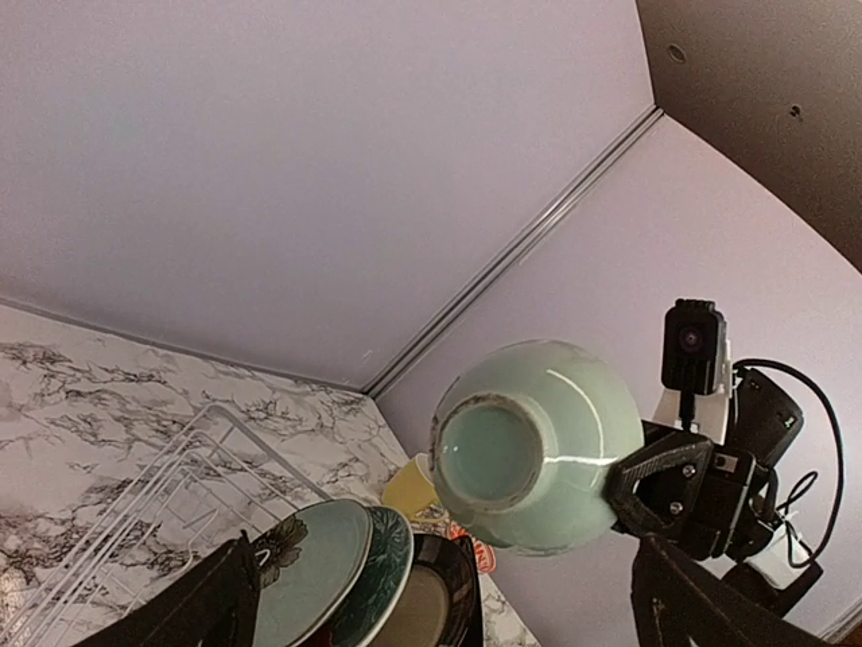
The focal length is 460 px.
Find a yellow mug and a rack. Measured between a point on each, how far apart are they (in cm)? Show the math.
Yellow mug: pixel (408, 492), depth: about 70.4 cm
Rack: pixel (217, 484), depth: about 48.8 cm
Gap across the image: about 23.2 cm
Depth gap = 70.4 - 48.8 = 21.6 cm
Total distance = sqrt(gap across the image^2 + depth gap^2) = sqrt(23.2^2 + 21.6^2) = 31.7 cm
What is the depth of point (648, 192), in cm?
86.3
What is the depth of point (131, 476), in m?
0.393
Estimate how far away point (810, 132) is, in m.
1.445
